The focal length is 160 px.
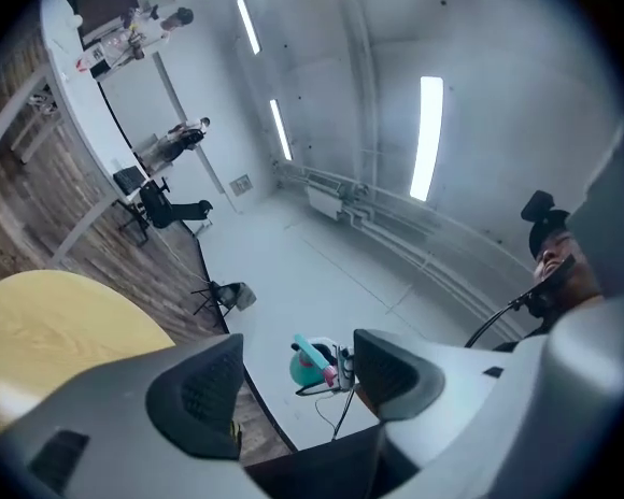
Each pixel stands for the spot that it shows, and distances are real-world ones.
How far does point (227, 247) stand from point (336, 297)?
2999 mm

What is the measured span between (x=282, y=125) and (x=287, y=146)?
0.48 meters

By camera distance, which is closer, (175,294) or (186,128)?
(175,294)

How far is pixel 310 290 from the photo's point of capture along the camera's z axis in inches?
109.84

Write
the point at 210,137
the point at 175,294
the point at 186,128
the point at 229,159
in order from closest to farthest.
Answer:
the point at 175,294, the point at 186,128, the point at 210,137, the point at 229,159

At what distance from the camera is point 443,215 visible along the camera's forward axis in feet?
5.95

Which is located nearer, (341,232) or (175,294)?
(175,294)

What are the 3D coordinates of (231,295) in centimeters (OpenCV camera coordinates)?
(-120.4, 69.4, 223.2)

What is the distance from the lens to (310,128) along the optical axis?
3227mm

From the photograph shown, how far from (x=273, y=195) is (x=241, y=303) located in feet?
13.11

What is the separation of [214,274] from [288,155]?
10.697 feet

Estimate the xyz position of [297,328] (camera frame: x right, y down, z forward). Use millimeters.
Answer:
(-218, 1248, 2395)

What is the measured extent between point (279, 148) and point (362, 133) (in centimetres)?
266.3

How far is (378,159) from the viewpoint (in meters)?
2.63

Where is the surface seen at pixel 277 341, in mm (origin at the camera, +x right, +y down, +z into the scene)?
(-531, 1442, 2295)

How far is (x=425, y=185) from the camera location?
1588 mm

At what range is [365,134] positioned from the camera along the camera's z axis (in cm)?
241.7

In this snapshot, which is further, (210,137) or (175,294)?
(210,137)

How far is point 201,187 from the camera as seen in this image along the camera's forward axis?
376.2 cm

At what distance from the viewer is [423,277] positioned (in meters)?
2.56

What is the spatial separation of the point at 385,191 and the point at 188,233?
5.07 m

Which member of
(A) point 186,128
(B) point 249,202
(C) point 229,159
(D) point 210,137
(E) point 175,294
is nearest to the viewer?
(E) point 175,294

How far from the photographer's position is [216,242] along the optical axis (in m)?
4.11
